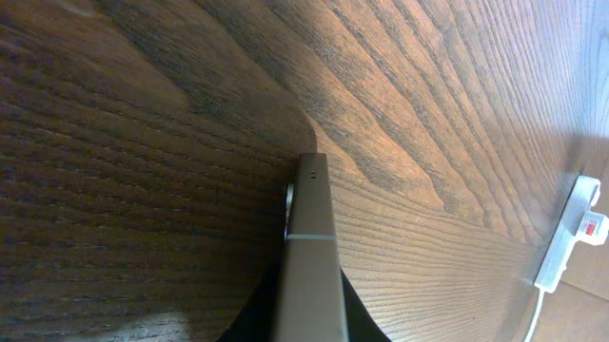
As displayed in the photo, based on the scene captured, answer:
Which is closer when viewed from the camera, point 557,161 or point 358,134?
point 358,134

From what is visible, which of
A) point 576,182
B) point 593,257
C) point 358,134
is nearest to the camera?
point 358,134

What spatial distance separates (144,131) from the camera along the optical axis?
66 millimetres

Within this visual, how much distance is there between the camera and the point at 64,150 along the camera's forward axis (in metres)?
0.058

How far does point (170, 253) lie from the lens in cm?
7.8

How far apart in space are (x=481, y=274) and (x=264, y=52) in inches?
11.77

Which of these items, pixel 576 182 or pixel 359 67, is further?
pixel 576 182

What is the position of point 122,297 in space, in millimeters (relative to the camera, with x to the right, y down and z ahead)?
(-44, 30, 73)

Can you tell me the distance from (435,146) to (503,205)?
164 mm

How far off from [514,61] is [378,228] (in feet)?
0.485

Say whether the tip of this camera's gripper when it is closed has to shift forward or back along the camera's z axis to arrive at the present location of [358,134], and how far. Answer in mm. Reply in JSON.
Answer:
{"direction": "forward", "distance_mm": 18}

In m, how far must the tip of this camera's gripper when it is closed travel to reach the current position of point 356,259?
0.047

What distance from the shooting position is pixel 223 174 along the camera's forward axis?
3.21 inches

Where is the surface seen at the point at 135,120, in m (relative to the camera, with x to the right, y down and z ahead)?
(-0.036, -0.011, 0.064)

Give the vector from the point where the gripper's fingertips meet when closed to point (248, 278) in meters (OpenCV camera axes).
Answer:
(-0.017, 0.000, 0.002)

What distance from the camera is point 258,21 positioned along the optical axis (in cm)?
7.6

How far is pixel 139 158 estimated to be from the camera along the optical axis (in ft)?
0.220

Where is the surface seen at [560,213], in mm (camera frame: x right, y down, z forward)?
(432, 72, 520)

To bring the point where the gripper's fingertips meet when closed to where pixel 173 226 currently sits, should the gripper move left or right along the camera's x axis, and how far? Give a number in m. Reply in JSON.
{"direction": "left", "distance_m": 0.032}

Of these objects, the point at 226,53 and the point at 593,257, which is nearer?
the point at 226,53

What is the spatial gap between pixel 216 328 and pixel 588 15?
1.276ft

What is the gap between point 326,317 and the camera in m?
0.050

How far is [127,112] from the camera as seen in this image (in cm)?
6.3

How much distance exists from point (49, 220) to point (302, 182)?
55 millimetres

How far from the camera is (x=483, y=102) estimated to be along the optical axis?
180 mm

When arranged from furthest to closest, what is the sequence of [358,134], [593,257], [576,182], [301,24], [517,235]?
[593,257] → [576,182] → [517,235] → [358,134] → [301,24]

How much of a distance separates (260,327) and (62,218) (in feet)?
0.147
